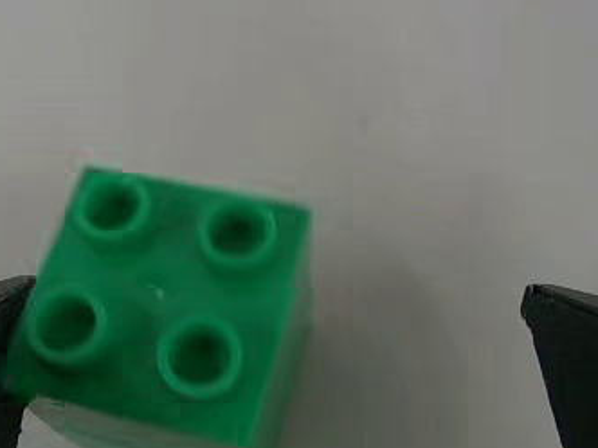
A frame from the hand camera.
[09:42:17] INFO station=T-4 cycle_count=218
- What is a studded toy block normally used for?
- Building things in play
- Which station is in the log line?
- The station in the log line is T-4.
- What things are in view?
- A green toy block with four hollow round studs and two dark gripper fingers are in view against a plain grey surface.
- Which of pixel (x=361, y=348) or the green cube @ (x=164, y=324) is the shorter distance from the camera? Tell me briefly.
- It looks like the green cube @ (x=164, y=324) is nearer.
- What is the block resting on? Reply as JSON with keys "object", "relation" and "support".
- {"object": "block", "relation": "on", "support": "grey surface"}
